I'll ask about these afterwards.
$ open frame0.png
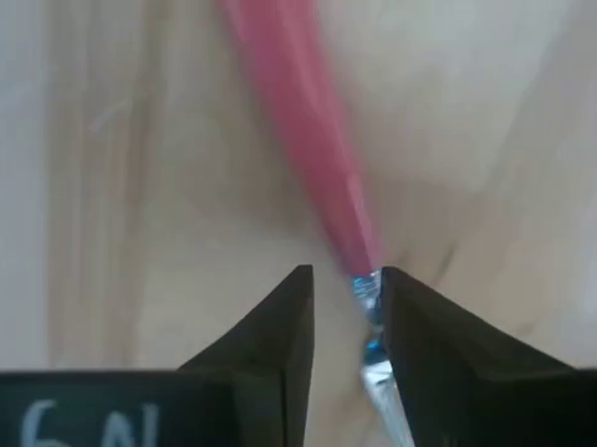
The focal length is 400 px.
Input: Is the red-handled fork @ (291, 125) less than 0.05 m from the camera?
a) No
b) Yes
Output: a) No
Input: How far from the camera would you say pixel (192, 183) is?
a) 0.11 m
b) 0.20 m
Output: a) 0.11 m
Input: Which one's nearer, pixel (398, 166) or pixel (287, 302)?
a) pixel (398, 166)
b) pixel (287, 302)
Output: b) pixel (287, 302)
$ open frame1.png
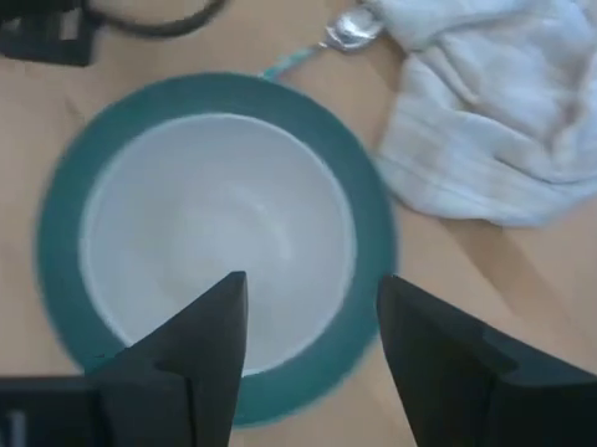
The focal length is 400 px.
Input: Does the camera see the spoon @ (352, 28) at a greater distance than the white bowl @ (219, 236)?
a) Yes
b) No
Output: a) Yes
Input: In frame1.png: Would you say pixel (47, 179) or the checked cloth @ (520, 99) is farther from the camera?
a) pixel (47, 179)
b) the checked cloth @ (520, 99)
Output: b) the checked cloth @ (520, 99)
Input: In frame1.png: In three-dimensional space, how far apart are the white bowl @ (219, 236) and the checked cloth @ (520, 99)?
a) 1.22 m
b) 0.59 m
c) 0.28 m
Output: c) 0.28 m
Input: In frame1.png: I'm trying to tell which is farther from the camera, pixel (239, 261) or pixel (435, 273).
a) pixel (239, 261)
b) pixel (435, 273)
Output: b) pixel (435, 273)
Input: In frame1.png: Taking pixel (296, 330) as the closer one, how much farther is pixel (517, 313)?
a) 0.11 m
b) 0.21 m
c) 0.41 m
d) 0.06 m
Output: a) 0.11 m
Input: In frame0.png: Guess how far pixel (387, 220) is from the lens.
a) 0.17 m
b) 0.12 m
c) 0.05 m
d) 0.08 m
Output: b) 0.12 m
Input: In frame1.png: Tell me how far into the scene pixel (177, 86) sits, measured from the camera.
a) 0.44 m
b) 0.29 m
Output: b) 0.29 m
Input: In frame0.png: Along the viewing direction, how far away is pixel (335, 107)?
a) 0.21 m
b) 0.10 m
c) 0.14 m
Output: b) 0.10 m
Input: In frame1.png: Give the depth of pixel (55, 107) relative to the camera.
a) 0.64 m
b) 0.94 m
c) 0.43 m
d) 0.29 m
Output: d) 0.29 m
